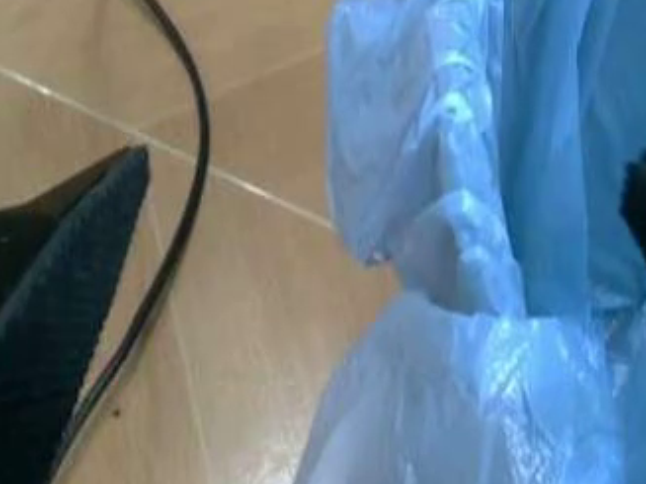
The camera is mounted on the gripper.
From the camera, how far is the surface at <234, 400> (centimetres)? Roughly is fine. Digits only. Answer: 35
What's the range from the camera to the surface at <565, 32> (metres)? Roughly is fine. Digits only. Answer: 0.17
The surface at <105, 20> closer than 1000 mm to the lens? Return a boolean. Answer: True
